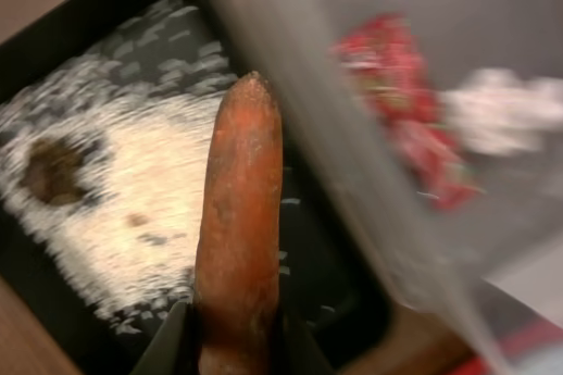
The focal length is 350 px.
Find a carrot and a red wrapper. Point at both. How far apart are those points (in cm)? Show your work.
Carrot: at (235, 299), depth: about 8.0 cm
Red wrapper: at (380, 55), depth: about 23.4 cm
Gap in the image plane: about 15.2 cm
Depth gap = 23.4 - 8.0 = 15.4 cm
Distance = sqrt(gap in the image plane^2 + depth gap^2) = sqrt(15.2^2 + 15.4^2) = 21.6 cm
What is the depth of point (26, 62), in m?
0.22
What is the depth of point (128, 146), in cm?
23.7
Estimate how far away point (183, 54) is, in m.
0.23
